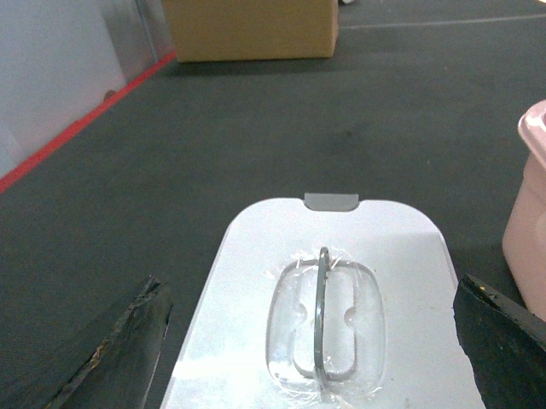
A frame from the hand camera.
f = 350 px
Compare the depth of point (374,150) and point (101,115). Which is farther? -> point (101,115)
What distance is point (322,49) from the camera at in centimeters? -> 94.1
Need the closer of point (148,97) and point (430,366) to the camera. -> point (430,366)
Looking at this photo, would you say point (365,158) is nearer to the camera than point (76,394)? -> no
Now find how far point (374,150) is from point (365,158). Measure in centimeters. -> 2.8
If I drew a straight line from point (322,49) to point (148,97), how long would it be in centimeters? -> 47.9
